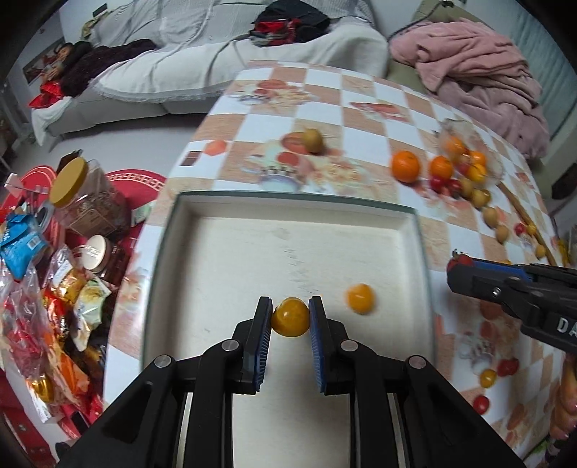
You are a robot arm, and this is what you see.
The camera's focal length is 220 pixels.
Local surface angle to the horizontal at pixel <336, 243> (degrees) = 1
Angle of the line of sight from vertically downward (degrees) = 27
